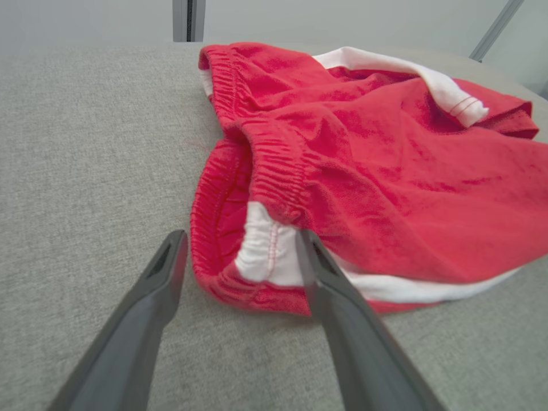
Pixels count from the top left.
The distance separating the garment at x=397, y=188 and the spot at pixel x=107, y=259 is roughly 15.4 cm.
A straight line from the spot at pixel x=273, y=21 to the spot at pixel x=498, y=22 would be 83.7 cm long.
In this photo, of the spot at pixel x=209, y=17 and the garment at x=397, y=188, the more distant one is the spot at pixel x=209, y=17.
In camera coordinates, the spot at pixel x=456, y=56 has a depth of 55.3 cm.
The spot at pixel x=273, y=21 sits 65.0 cm from the camera.
